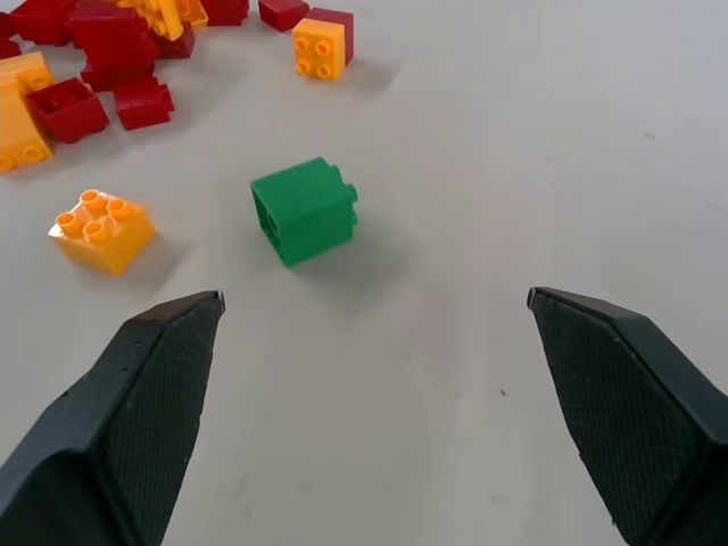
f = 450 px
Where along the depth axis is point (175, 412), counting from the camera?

~2.9in

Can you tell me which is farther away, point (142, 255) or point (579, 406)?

Point (142, 255)

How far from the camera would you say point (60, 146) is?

~10.4in

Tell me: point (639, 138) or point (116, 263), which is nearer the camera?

Point (116, 263)

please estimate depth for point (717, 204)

~9.4in

